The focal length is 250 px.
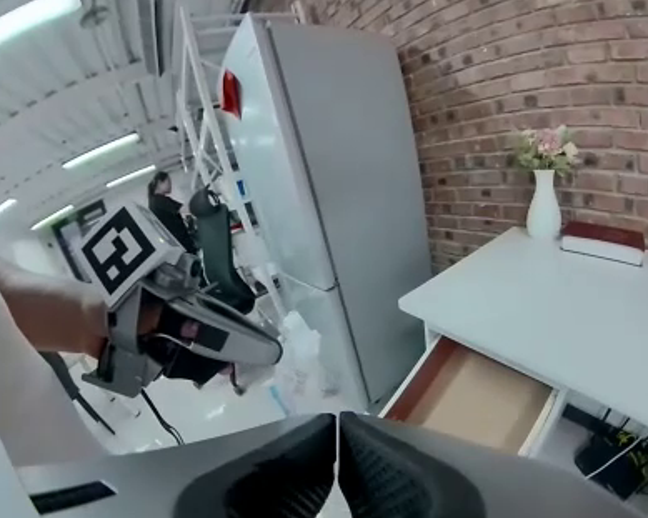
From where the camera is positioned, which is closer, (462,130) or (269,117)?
(269,117)

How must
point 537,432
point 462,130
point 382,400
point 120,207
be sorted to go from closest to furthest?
point 120,207 → point 537,432 → point 462,130 → point 382,400

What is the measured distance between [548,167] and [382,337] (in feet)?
2.902

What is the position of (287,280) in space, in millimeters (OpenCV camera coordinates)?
(-174, 101, 1181)

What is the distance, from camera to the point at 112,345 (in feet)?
0.556

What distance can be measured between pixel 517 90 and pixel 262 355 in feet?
3.290

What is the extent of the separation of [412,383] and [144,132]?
16.154 feet

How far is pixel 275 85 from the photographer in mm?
648

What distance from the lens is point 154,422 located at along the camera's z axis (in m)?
1.326

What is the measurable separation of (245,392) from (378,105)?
1.671 metres

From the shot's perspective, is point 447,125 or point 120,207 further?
point 447,125

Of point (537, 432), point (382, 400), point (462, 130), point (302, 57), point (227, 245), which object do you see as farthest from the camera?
point (227, 245)

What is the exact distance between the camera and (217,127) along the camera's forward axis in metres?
1.070

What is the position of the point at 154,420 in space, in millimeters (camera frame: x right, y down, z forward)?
(-1184, 1075, 1337)

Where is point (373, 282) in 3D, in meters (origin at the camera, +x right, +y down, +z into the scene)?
(0.195, 0.090, 0.967)

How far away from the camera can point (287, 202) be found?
842mm

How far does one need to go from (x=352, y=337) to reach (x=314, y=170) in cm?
63.3

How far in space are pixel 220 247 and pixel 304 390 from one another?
1463 mm

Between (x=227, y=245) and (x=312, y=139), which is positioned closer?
(x=312, y=139)

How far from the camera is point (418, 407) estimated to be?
0.575 meters

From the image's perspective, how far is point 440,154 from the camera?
953 mm

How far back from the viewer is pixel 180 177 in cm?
426.6

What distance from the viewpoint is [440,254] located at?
114.2cm
